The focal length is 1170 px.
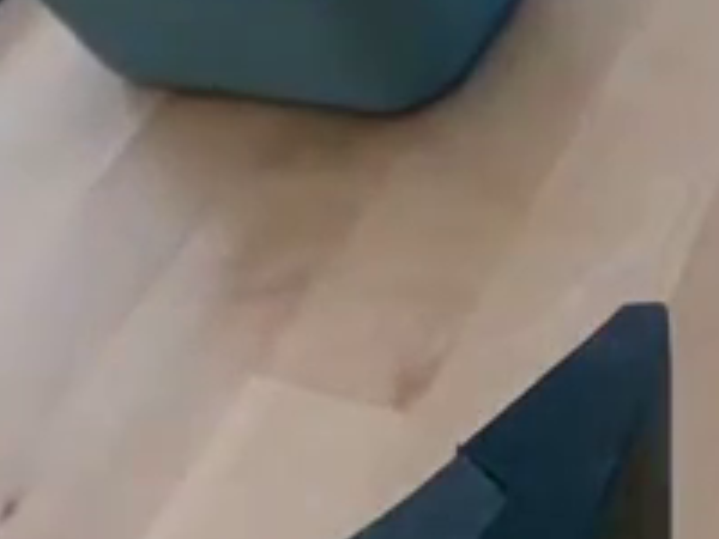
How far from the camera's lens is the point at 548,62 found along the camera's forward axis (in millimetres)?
334

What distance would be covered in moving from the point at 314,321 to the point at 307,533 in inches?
2.29

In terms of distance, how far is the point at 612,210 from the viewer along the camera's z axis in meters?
0.29

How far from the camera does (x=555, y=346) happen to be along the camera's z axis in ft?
0.88

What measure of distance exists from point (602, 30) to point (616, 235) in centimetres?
8.1

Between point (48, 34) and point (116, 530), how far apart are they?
0.22 metres

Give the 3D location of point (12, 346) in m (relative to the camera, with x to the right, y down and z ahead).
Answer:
(-0.088, 0.019, 0.342)

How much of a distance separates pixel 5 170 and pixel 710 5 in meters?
0.22

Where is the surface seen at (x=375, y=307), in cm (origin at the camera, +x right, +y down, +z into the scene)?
(0.5, 0.9, 30.0)

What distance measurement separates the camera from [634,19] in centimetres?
33.1

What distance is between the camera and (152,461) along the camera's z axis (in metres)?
0.30

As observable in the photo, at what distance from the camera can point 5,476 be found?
313mm

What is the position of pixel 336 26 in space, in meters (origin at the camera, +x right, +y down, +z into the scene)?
(-0.005, -0.063, 0.311)

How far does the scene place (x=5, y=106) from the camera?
1.385 feet

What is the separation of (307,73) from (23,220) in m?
0.10

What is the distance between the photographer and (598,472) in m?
0.07

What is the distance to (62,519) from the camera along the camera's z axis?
0.30 m
